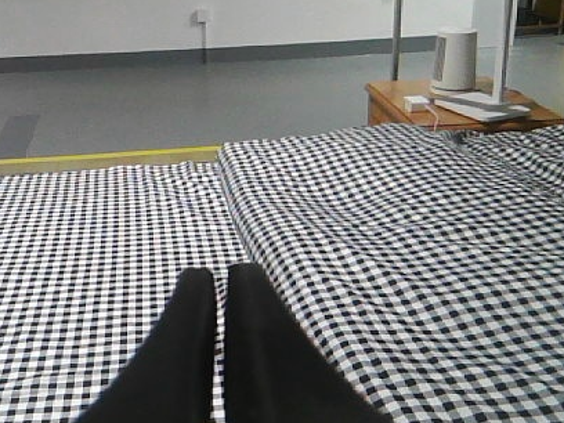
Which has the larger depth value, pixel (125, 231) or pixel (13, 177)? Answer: Pixel (13, 177).
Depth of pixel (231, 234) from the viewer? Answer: 1.19 metres.
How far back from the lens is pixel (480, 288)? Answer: 0.88 metres.
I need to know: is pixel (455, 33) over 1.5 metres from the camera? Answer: Yes.
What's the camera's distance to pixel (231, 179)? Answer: 1.31 metres.
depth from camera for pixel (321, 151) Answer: 1.36 metres.
